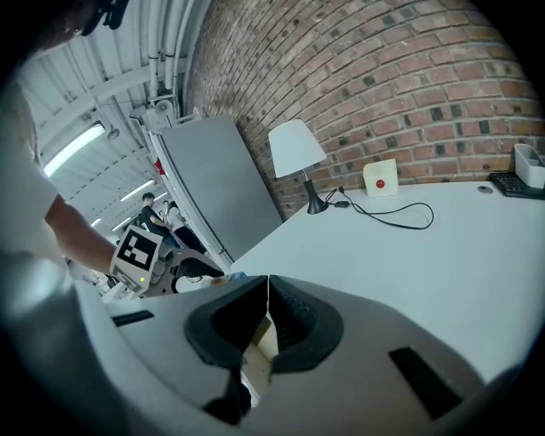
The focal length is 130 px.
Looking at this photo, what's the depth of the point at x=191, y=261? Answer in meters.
Maybe 0.230 m.
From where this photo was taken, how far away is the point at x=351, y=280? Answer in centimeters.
About 20.3 cm.
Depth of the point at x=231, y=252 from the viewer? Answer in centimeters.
That's 80.0 cm.
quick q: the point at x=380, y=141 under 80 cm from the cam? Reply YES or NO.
YES
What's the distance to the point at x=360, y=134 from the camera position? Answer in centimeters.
40.0 cm from the camera.
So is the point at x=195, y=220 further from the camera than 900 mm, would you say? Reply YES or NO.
NO
